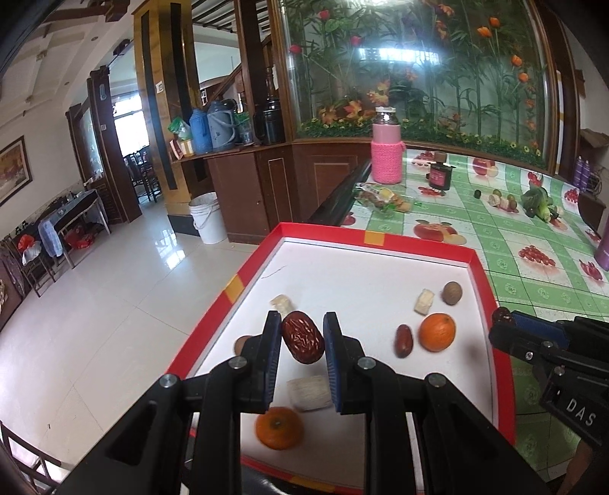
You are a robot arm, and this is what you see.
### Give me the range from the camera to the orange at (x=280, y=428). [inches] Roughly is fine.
4 inches

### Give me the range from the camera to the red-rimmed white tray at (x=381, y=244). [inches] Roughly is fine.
11 inches

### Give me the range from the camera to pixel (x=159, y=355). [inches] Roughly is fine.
39 inches

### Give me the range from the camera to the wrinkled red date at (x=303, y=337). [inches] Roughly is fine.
5 inches

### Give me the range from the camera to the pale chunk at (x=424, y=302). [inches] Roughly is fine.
8 inches

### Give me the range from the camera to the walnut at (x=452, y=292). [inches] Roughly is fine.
8 inches

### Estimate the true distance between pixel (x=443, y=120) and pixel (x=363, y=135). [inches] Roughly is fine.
20 inches

